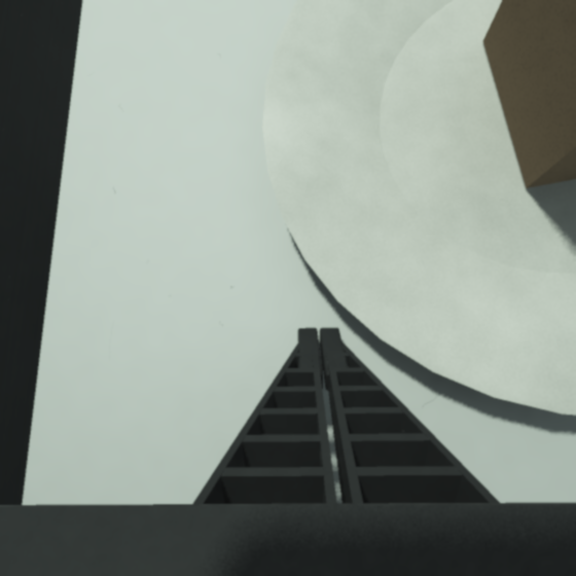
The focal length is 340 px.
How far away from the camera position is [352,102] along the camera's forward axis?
16.8 cm

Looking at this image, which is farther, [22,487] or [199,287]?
[22,487]

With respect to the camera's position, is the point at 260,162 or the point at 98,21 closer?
the point at 260,162

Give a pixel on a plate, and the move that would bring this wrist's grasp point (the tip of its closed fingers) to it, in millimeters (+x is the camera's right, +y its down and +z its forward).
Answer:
[423,193], offset (50, -66, 8)

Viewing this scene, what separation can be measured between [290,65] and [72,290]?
0.16m

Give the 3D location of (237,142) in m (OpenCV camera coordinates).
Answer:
(-0.028, -0.079, 0.184)

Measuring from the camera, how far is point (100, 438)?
0.548 feet

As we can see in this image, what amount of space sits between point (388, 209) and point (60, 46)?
2.062ft

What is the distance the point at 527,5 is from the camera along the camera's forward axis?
133 millimetres

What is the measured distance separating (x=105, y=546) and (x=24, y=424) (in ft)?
1.71

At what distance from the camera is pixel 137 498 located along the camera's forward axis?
0.16 metres

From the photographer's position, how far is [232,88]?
0.622 ft

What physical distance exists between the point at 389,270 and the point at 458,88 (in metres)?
0.10

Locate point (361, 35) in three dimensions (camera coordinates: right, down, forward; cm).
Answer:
(3.7, -12.9, 17.2)

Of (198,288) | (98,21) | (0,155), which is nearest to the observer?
(198,288)

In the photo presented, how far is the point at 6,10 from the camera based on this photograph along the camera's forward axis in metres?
0.43

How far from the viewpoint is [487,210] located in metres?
0.15

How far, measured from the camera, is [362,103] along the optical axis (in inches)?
6.66
